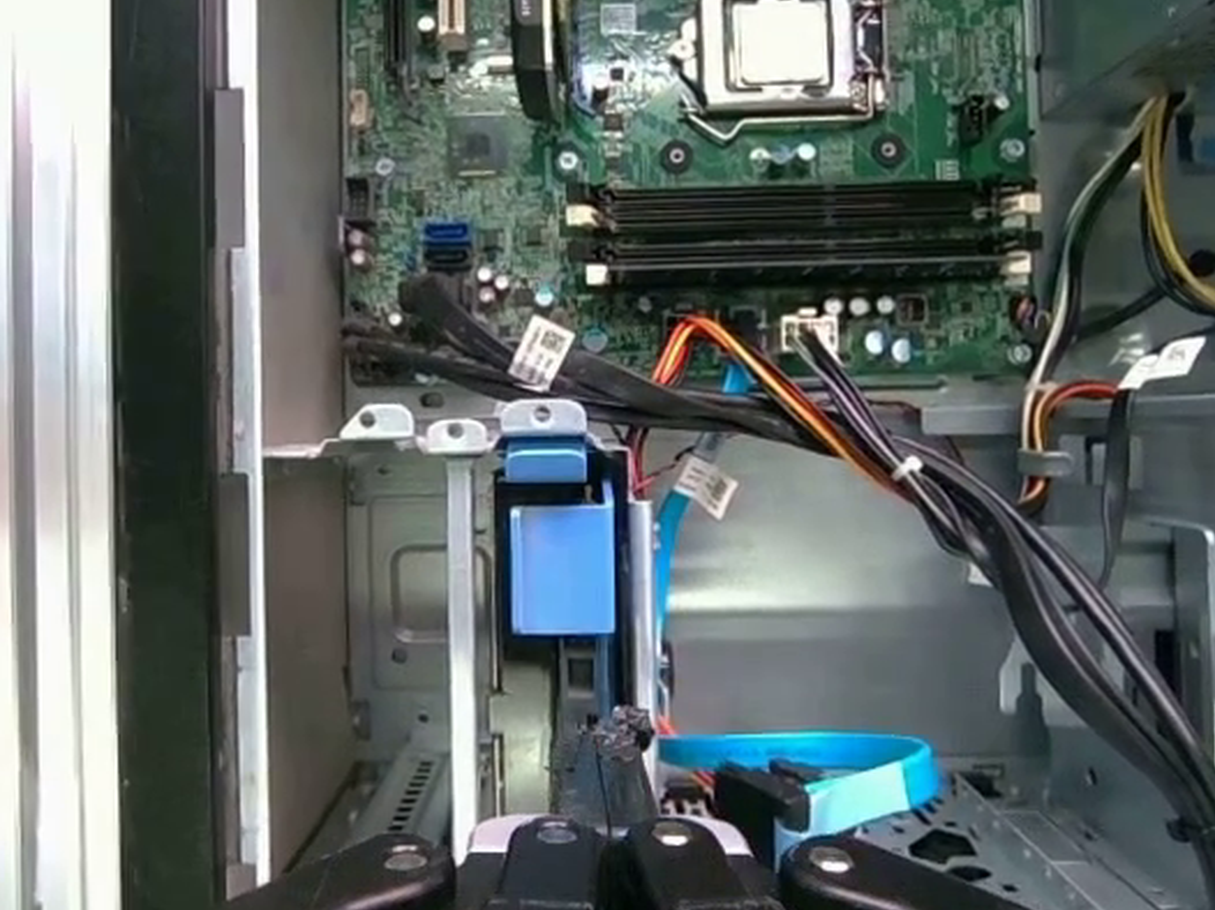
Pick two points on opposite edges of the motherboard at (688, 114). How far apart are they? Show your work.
Actual span ≈ 24.4 cm
Edge pixels: (347, 114), (1031, 114)
Span in the image = 1031 - 347 = 684 px
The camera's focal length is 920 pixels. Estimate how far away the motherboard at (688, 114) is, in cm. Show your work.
Depth = focal length * actual span / span in the image = 920 * 24.4 / 684 = 32.8 cm
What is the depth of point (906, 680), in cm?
33.7
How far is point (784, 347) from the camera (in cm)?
30.2
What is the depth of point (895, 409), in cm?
32.8
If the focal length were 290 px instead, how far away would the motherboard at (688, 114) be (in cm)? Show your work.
Depth = focal length * actual span / span in the image = 290 * 24.4 / 684 = 10.3 cm
